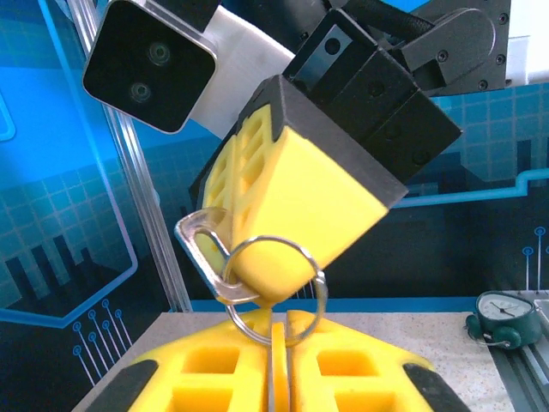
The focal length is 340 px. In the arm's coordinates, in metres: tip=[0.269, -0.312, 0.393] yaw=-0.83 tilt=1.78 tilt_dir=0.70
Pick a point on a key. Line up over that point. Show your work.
Key: pixel (196, 256)
Spot straight below the gripper: (279, 328)
Offset right in the picture ≈ -0.011 m
Offset up in the picture ≈ -0.017 m, ignoring height (the point only appears above the landing spot because of the viewpoint)
Picture right, in the arm's axes = (cos(yaw), sin(yaw)) = (cos(-0.83), sin(-0.83)) = (0.675, -0.738)
Picture up, in the arm's axes = (-sin(yaw), cos(yaw)) = (0.738, 0.675)
Move = offset right × picture right + offset up × picture up = -0.011 × (0.675, -0.738) + (-0.017) × (0.738, 0.675) = (-0.020, -0.003) m
Target = tip + move = (0.269, -0.312) + (-0.020, -0.003) = (0.249, -0.315) m
Length of the move = √((-0.020)² + (-0.003)²) = 0.02022 m
Lined up before moving (within 0.02 m)? 0.02022 ≥ 0.02, so no
